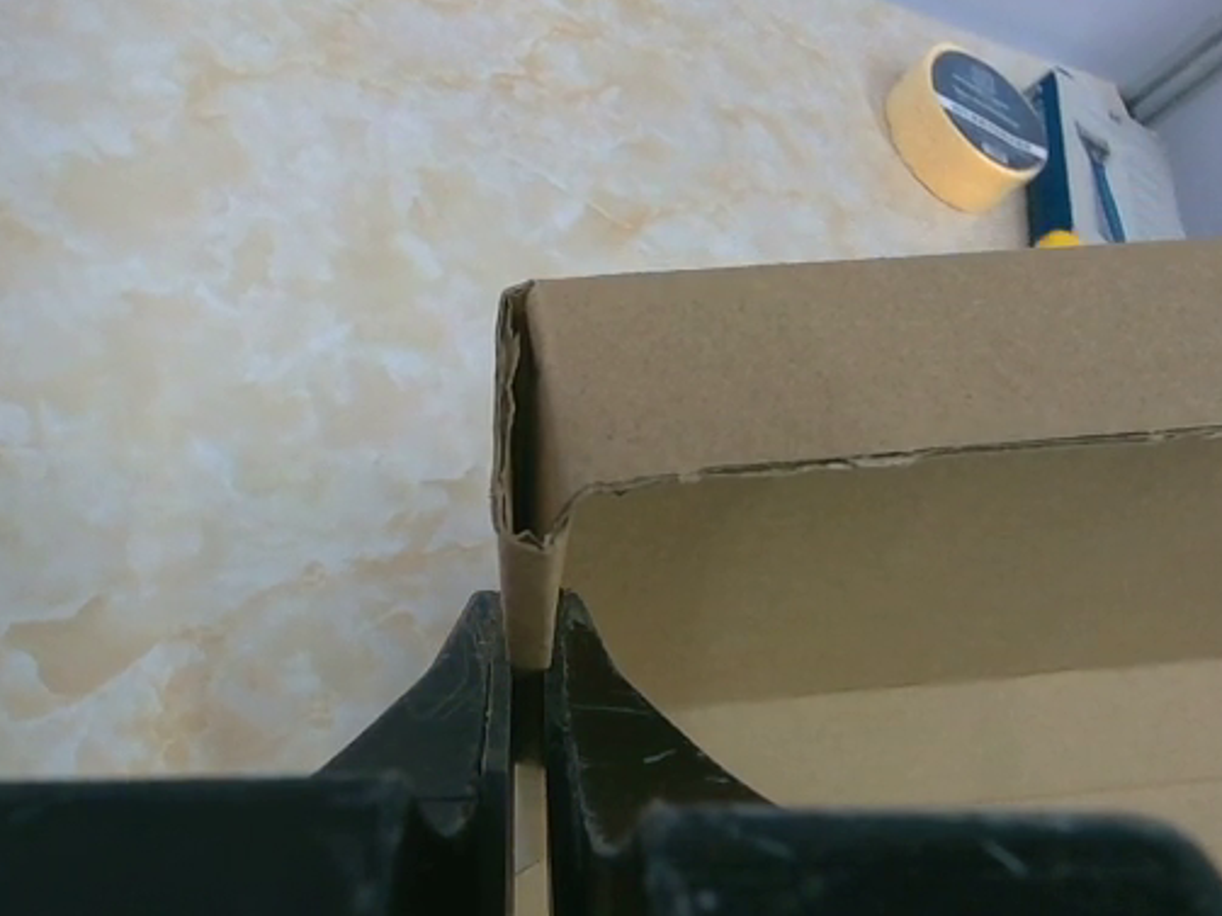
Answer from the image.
Q: Camera-relative depth: does the cardboard near (929, 530) move closer or farther to get to the tape roll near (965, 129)?
A: Farther.
Q: In the frame, which way do you look from the tape roll to find the cardboard near (929, 530): down or up?
A: Down.
Q: Is the tape roll under 240 millimetres across?
A: Yes.
Q: With the gripper camera fixed, should the tape roll be shifted right or left to centre it horizontally?
A: Left.
